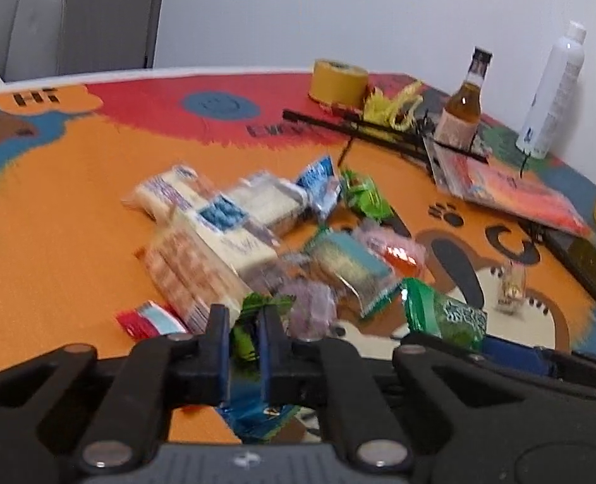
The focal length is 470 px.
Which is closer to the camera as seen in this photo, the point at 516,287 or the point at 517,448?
the point at 517,448

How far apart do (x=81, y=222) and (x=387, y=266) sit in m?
0.223

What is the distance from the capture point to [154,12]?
1.880 m

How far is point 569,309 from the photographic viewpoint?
38.6 centimetres

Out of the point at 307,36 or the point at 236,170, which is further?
the point at 307,36

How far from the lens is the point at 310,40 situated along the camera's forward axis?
122.6 centimetres

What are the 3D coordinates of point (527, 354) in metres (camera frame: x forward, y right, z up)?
(0.210, 0.114, -0.057)

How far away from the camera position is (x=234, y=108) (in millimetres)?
549

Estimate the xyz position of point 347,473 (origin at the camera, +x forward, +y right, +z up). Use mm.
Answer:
(59, 7, -32)

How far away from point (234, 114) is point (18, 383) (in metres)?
0.491

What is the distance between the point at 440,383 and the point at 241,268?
20.6 centimetres

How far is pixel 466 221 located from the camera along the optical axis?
1.522 feet

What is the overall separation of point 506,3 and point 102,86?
0.757 meters

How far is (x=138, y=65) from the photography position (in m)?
2.004

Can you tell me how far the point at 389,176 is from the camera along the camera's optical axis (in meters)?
0.503

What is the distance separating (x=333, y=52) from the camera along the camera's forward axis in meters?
1.166

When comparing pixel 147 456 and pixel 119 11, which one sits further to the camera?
pixel 119 11
